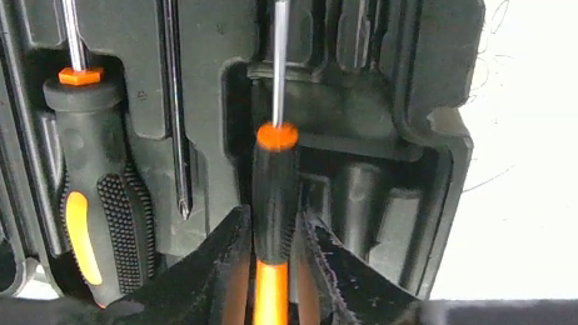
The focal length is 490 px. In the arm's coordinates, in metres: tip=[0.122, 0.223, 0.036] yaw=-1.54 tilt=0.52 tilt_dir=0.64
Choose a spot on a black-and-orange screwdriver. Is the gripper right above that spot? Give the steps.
Black-and-orange screwdriver: pixel (274, 193)
Going straight down, the gripper lands at: (272, 219)
Gap right in the image ≈ 0.002 m
Gap up in the image ≈ 0.013 m
Image right, in the arm's axes = (cos(yaw), sin(yaw)) = (cos(-1.54), sin(-1.54)) = (0.031, -1.000)
Image up, in the arm's axes = (-sin(yaw), cos(yaw)) = (1.000, 0.031)
Move = gap right × image right + gap up × image up = 0.002 × (0.031, -1.000) + 0.013 × (1.000, 0.031) = (0.013, -0.002) m
Target = tip + move = (0.122, 0.223) + (0.013, -0.002) = (0.135, 0.221) m
Distance to move = √(0.013² + (-0.002)²) = 0.013 m
Lined up (within 0.02 m)? 0.013 < 0.02, so yes
